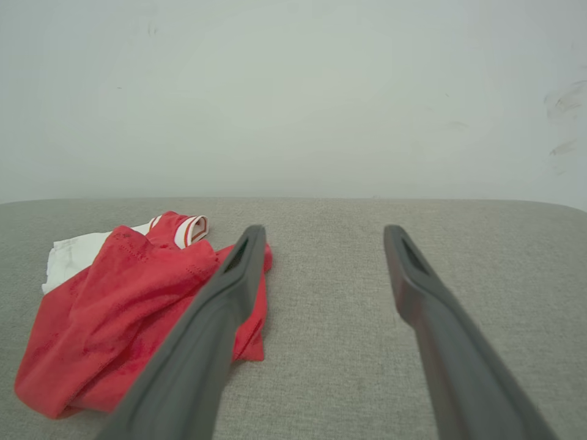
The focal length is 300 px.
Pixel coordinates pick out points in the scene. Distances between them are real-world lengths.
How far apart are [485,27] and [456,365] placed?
58.3 centimetres

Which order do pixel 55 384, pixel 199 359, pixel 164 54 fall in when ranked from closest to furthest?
pixel 199 359 → pixel 55 384 → pixel 164 54

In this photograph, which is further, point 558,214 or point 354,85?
point 354,85

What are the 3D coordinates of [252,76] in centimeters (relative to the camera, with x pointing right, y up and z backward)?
(-7.4, 26.4, -54.9)

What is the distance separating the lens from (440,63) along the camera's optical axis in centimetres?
48.1

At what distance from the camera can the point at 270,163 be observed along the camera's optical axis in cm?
63.3

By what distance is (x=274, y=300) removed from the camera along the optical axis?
285 mm

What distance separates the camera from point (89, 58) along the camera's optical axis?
58.8cm

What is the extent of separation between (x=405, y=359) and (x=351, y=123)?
447mm

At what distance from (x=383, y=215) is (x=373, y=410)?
0.254 m

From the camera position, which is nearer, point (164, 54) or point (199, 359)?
point (199, 359)

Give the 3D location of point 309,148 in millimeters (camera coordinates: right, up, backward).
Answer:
(32, 145, -601)

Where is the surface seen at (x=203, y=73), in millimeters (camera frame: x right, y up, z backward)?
(-166, 272, -563)

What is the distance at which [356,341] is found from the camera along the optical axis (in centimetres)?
24.2

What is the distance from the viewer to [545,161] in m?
0.525

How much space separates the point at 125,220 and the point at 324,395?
0.384 metres

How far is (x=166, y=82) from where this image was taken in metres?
0.585

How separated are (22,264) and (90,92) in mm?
404

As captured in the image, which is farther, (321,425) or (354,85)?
(354,85)

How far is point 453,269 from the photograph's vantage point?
29.7 cm

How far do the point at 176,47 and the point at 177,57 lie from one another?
17 mm

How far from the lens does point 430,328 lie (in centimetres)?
7.0

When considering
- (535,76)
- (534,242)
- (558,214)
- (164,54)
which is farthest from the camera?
(164,54)
